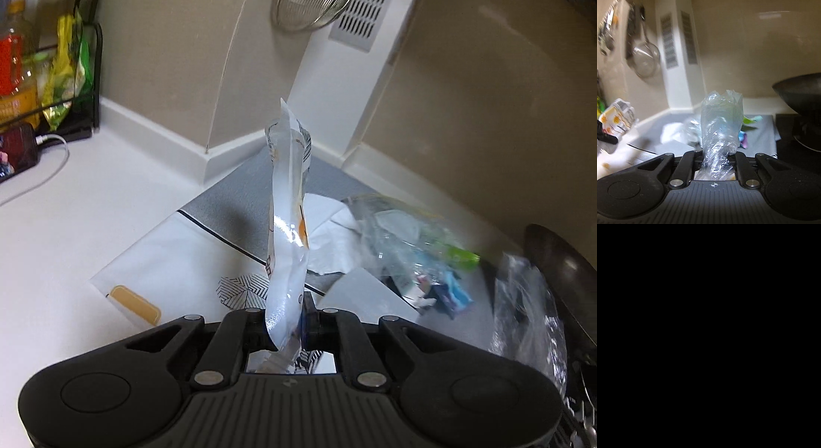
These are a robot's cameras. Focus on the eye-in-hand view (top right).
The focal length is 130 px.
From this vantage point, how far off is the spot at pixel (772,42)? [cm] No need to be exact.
Approx. 47 cm.

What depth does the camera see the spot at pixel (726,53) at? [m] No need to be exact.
Approx. 0.59 m.

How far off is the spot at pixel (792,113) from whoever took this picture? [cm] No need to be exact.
Approx. 49 cm.

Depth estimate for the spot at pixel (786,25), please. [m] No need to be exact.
Approx. 0.41 m.

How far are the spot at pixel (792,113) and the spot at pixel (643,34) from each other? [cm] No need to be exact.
Approx. 78 cm.

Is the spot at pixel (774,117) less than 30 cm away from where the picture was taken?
No.

